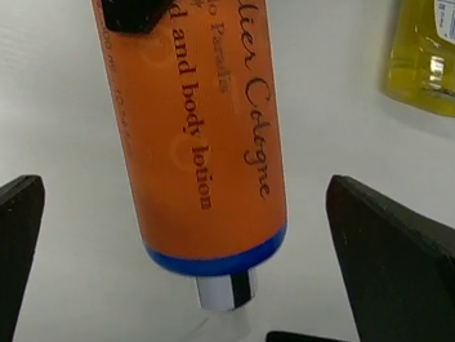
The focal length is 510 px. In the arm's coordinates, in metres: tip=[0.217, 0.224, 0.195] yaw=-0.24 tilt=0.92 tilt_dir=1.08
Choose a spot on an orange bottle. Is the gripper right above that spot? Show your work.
Orange bottle: pixel (192, 83)
Where the gripper would land: (175, 184)
Offset right in the picture ≈ 0.003 m
Offset up in the picture ≈ 0.031 m
Picture right, in the arm's axes = (cos(yaw), sin(yaw)) = (cos(-0.24), sin(-0.24)) = (0.971, -0.238)
Picture up, in the arm's axes = (-sin(yaw), cos(yaw)) = (0.238, 0.971)
Move = offset right × picture right + offset up × picture up = 0.003 × (0.971, -0.238) + 0.031 × (0.238, 0.971) = (0.010, 0.029) m
Target = tip + move = (0.217, 0.224) + (0.010, 0.029) = (0.227, 0.253) m
Length of the move = √(0.010² + 0.029²) = 0.031 m
Lined up (within 0.02 m)? 0.031 ≥ 0.02, so no
